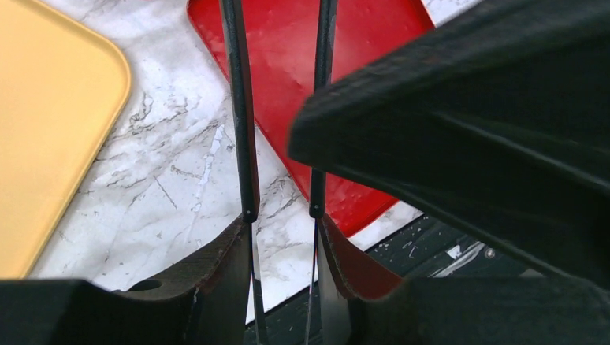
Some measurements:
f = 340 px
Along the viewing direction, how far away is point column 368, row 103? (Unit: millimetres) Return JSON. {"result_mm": 72}
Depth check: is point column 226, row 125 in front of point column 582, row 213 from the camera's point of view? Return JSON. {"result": false}
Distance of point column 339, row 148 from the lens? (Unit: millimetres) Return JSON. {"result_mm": 82}
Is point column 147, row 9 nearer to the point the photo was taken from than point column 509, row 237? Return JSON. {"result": false}
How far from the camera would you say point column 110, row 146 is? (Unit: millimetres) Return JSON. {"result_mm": 270}
